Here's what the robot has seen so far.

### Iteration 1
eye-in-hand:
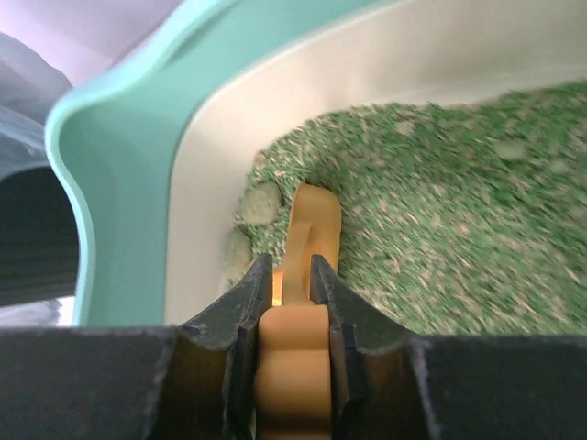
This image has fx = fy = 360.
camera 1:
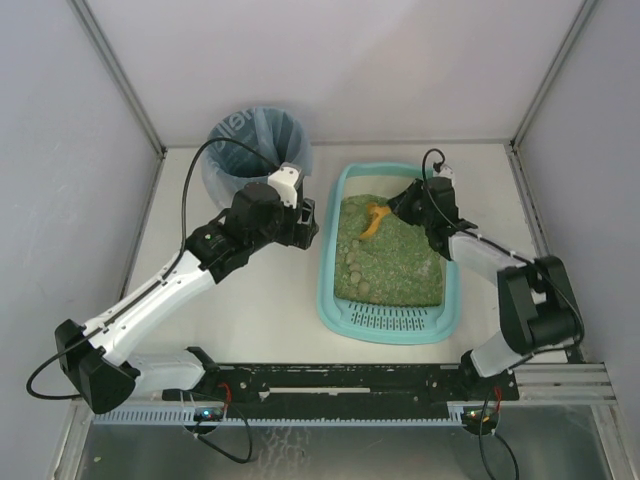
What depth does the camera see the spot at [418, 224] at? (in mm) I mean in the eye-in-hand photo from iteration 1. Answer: 226
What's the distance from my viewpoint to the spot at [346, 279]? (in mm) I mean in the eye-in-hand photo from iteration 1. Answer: 254

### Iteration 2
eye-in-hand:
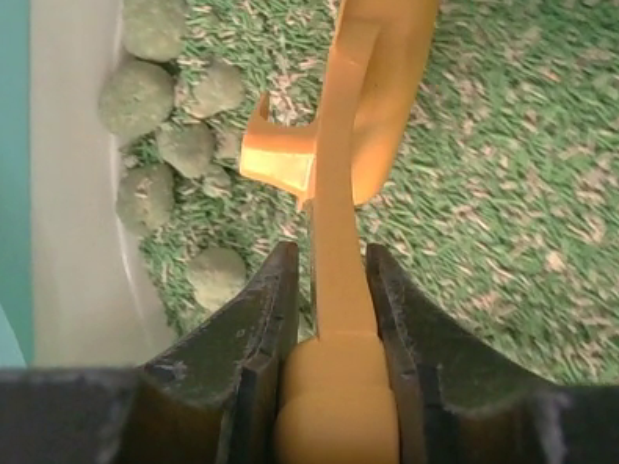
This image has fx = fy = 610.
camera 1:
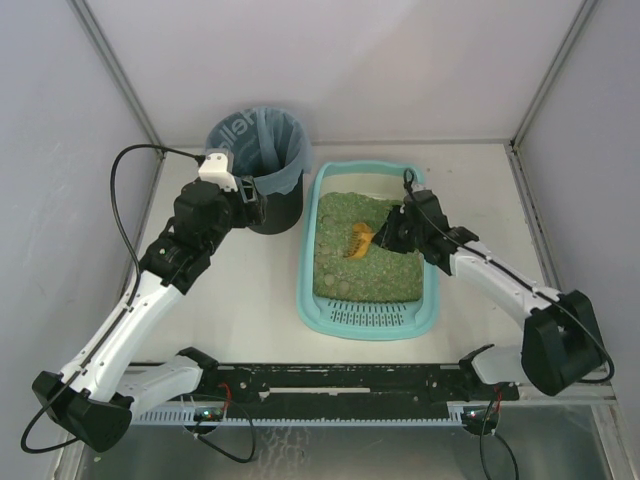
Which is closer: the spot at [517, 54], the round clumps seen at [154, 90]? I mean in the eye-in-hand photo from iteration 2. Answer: spot at [517, 54]
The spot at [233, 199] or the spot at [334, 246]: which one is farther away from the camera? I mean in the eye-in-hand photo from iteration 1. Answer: spot at [233, 199]
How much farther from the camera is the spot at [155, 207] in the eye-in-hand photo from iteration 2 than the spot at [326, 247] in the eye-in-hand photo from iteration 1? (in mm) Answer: 110
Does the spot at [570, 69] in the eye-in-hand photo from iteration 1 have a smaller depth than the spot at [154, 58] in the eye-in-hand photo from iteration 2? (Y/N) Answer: Y.
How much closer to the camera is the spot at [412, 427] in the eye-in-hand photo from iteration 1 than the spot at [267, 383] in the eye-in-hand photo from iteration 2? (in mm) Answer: 47
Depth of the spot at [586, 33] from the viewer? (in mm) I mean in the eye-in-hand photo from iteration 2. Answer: 198
